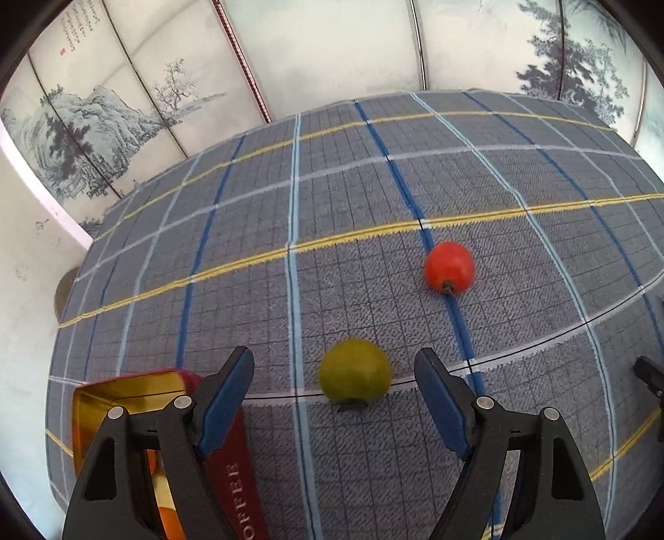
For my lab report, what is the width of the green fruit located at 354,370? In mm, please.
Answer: 37 mm
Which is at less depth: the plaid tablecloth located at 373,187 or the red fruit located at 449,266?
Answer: the red fruit
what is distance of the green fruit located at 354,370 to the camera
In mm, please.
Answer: 114 mm
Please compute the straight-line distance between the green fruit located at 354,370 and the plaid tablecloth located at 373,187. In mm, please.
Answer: 171 mm
